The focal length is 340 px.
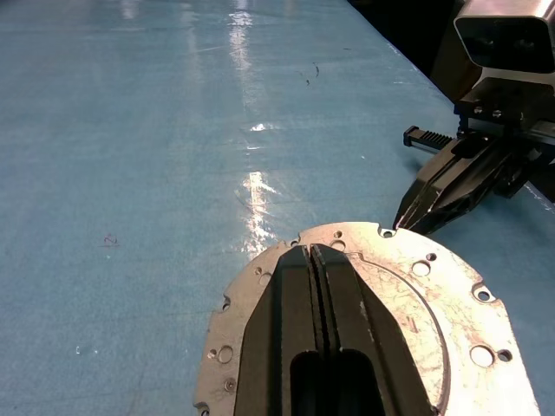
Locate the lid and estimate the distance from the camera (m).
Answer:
(416,302), 0.100 m

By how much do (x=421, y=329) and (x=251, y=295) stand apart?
5.0cm

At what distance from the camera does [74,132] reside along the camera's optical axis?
26.6 cm

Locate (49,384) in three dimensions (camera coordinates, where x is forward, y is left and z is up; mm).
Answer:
(142, 97, -73)

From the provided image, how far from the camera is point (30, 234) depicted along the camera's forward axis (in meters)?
0.197

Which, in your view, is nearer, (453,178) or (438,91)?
(453,178)

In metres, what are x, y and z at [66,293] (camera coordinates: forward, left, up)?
(0.172, 0.109, -0.041)

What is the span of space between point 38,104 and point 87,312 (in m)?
0.222

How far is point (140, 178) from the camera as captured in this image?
231 mm

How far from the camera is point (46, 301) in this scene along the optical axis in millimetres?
168

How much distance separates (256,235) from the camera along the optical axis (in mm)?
198

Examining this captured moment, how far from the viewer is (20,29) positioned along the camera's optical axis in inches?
15.36

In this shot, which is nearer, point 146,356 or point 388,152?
point 146,356

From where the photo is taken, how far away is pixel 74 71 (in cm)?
33.0

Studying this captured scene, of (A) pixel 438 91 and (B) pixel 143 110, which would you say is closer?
(B) pixel 143 110

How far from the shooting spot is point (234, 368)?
8.9cm

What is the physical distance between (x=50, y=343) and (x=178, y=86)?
0.789 ft

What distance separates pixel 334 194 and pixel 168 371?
0.136m
